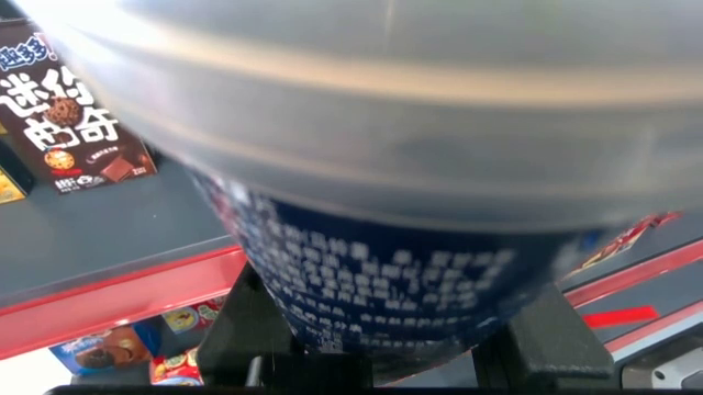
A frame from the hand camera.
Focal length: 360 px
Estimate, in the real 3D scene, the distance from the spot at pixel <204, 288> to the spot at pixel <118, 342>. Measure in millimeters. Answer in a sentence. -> The vector from the spot at pixel <204, 288> to the spot at pixel <118, 342> has a length of 406 mm.
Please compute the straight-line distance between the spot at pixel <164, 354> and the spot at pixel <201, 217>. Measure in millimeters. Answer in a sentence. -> The distance from the spot at pixel <164, 354> to the spot at pixel <201, 217> is 383 mm.
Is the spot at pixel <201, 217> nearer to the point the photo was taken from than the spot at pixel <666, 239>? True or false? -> true
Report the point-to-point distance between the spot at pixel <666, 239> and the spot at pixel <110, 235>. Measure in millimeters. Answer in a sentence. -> The spot at pixel <666, 239> and the spot at pixel <110, 235> are 1066 mm apart.
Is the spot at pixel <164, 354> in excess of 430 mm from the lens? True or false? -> true
